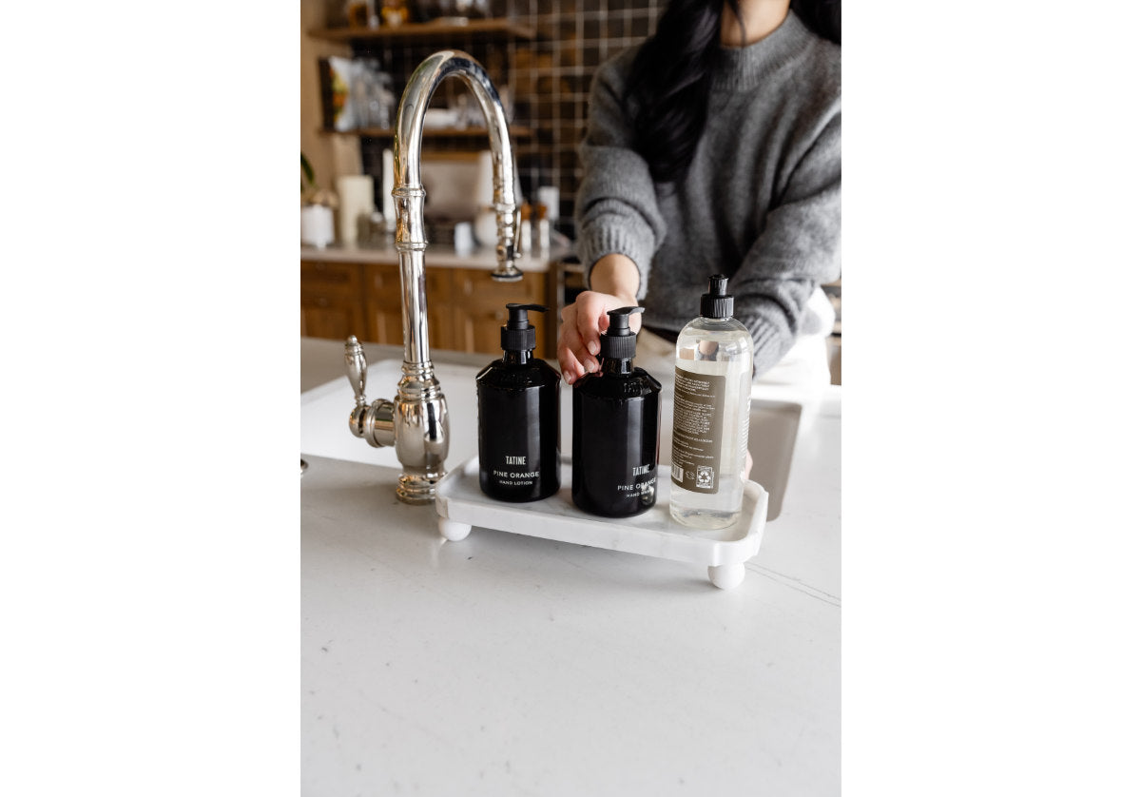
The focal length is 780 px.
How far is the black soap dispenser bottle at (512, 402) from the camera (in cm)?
65.5
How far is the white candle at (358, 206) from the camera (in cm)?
347.5
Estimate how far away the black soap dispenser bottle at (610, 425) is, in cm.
61.5
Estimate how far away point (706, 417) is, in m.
0.60
